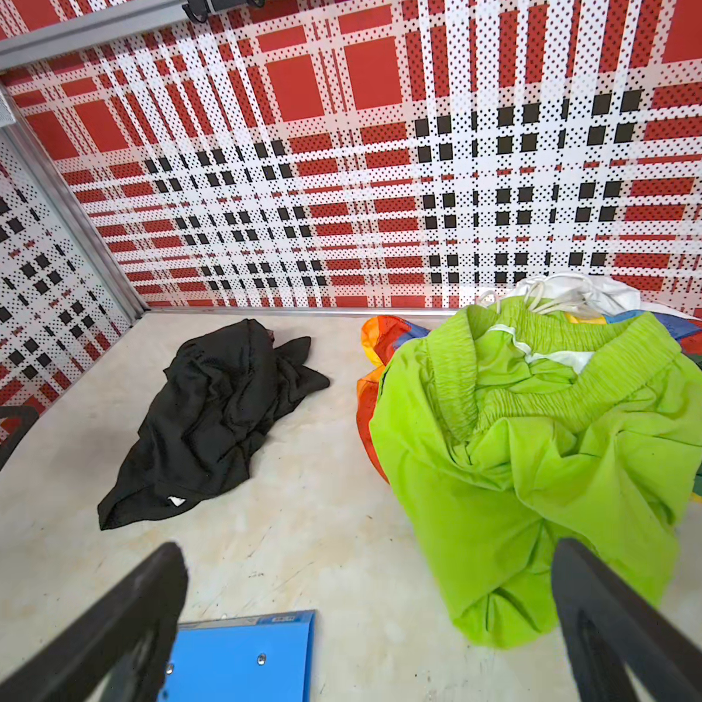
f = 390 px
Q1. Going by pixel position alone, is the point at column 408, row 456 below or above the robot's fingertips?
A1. In the picture, the point at column 408, row 456 is above the robot's fingertips.

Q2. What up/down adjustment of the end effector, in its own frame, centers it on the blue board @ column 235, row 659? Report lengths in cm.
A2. The gripper should go 30 cm down.

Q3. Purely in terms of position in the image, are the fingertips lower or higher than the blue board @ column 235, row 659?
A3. In the image, the fingertips appear higher than the blue board @ column 235, row 659.

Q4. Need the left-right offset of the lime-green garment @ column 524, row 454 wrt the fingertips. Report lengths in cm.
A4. Probably 12 cm right.

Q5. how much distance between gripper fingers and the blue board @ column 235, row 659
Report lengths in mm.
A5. I estimate 353 mm.

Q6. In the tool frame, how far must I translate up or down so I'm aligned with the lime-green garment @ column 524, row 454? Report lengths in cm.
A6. The gripper should go 12 cm down.

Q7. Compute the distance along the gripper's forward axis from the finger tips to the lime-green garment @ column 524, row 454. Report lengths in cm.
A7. Roughly 17 cm.

